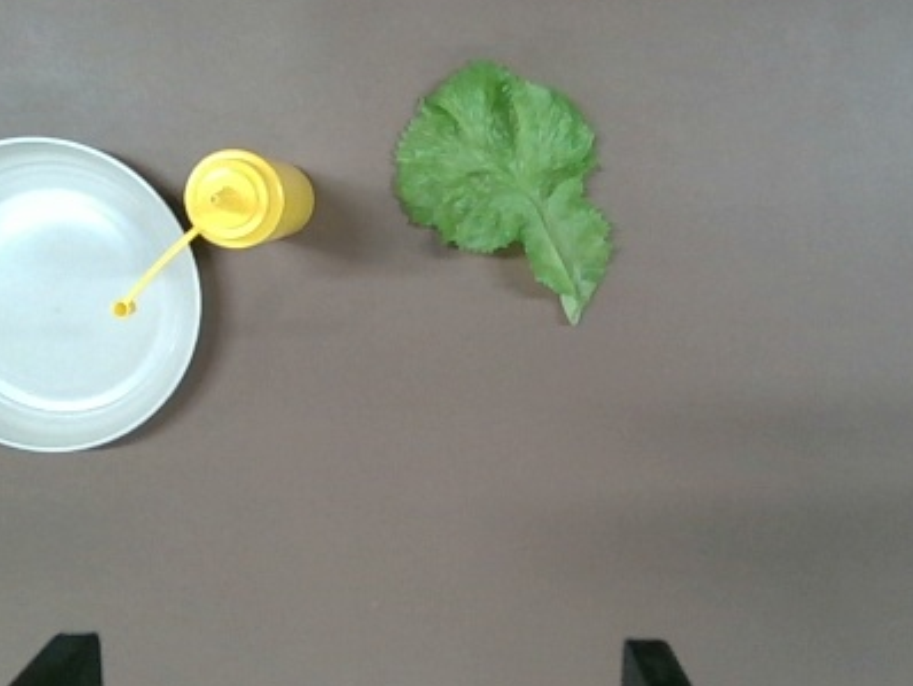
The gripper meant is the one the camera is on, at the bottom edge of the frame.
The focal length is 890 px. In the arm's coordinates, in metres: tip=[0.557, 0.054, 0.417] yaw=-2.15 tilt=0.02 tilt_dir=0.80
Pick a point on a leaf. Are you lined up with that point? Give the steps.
Leaf: pixel (505, 180)
Spot straight below the gripper: (417, 355)
Error right in the picture ≈ 0.057 m
Error up in the picture ≈ 0.112 m
Picture right, in the arm's axes = (cos(yaw), sin(yaw)) = (cos(-2.15), sin(-2.15)) = (-0.547, -0.837)
Picture up, in the arm's axes = (-sin(yaw), cos(yaw)) = (0.837, -0.547)
Move = error right × picture right + error up × picture up = 0.057 × (-0.547, -0.837) + 0.112 × (0.837, -0.547) = (0.063, -0.109) m
Goal = tip + move = (0.557, 0.054) + (0.063, -0.109) = (0.620, -0.055) m
Length of the move = √(0.063² + (-0.109)²) = 0.126 m
Lined up (within 0.02 m)? 0.126 ≥ 0.02, so no
